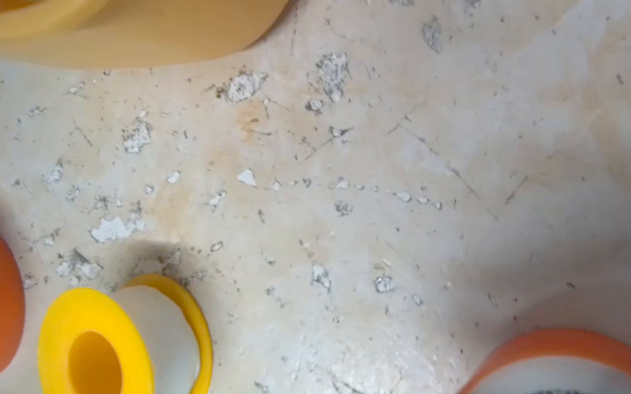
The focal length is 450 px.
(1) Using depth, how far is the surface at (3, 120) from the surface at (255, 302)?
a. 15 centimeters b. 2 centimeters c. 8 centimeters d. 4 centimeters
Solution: a. 15 centimeters
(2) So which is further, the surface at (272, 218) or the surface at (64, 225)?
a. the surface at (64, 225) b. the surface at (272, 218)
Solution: a. the surface at (64, 225)
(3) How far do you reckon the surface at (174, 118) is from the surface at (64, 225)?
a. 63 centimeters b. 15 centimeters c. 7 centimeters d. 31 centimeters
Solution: c. 7 centimeters
